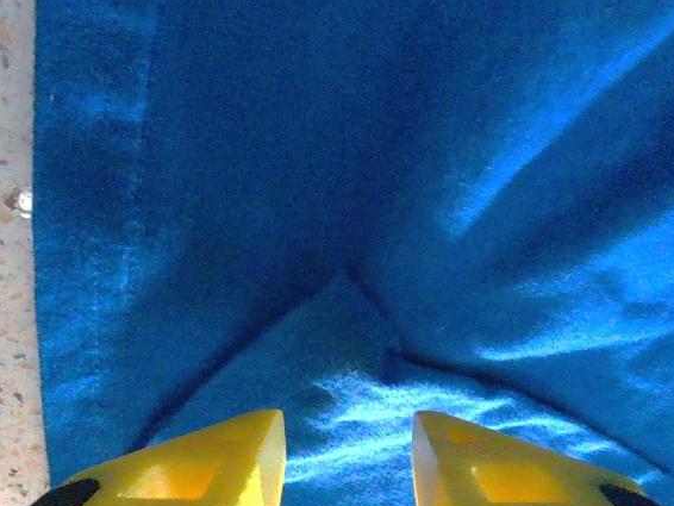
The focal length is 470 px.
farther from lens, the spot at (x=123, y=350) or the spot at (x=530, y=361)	spot at (x=530, y=361)
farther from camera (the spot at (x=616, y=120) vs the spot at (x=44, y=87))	spot at (x=616, y=120)
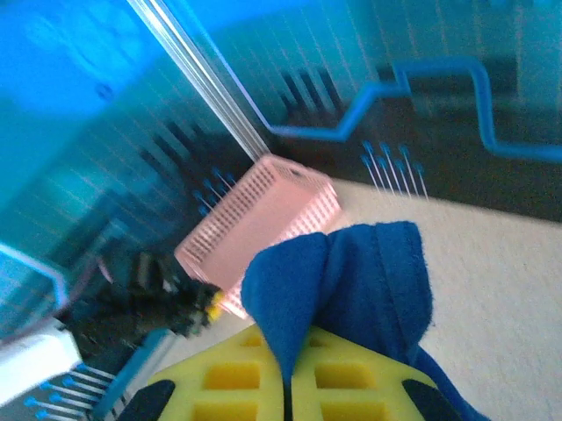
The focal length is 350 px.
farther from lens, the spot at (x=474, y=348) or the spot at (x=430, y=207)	spot at (x=430, y=207)
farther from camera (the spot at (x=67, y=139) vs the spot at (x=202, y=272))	spot at (x=202, y=272)
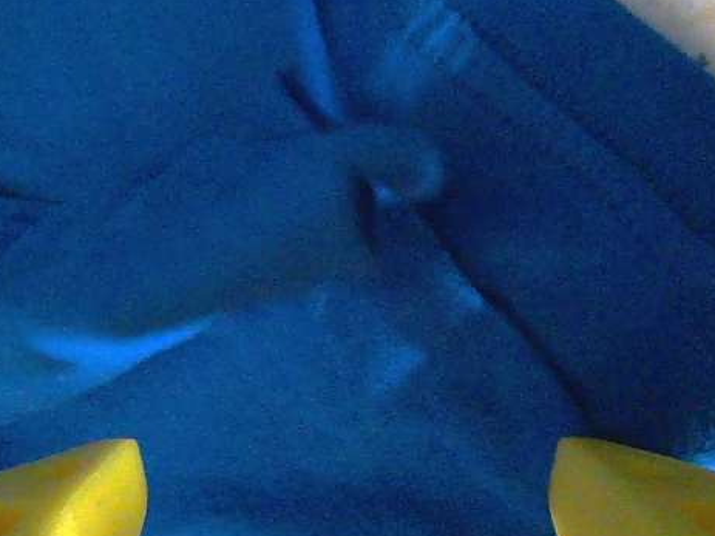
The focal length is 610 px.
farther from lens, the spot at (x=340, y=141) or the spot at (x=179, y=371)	spot at (x=179, y=371)
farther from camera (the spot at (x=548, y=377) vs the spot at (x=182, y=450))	spot at (x=182, y=450)
